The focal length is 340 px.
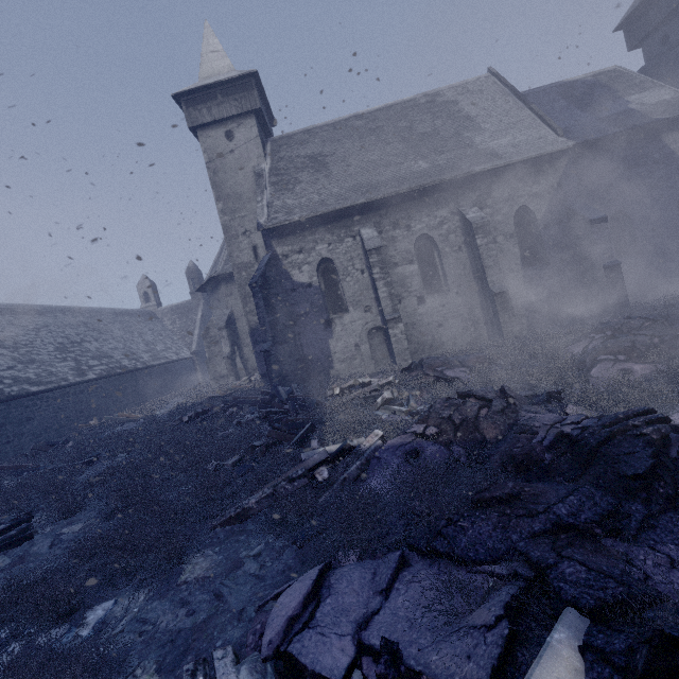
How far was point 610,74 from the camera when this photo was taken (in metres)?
17.1

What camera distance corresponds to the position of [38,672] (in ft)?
8.93

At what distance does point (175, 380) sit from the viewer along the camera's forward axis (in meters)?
28.0

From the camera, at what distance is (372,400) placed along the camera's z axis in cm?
892

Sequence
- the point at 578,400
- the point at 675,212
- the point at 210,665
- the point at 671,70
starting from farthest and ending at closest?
the point at 671,70
the point at 675,212
the point at 578,400
the point at 210,665

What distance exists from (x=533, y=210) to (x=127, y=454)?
1786 cm

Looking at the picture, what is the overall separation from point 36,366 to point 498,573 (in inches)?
901

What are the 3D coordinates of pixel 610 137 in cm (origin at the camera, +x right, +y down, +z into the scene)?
(1148, -856, 1438)

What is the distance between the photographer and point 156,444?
9703 mm

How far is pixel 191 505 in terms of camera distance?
521 centimetres

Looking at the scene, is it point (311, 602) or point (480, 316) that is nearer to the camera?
point (311, 602)

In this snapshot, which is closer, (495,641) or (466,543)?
(495,641)

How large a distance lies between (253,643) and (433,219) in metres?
14.8

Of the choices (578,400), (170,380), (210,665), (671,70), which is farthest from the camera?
(170,380)

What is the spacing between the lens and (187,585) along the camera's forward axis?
3748 mm

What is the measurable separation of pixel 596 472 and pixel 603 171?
1661 cm

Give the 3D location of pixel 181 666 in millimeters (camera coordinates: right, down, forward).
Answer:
(-1297, 2694, 2795)

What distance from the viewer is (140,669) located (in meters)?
2.80

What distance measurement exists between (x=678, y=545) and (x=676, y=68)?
27.3 metres

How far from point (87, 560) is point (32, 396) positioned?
16.0 metres

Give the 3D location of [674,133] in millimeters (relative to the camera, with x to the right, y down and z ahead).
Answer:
(14065, -8671, 14266)

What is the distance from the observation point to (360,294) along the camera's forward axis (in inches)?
584
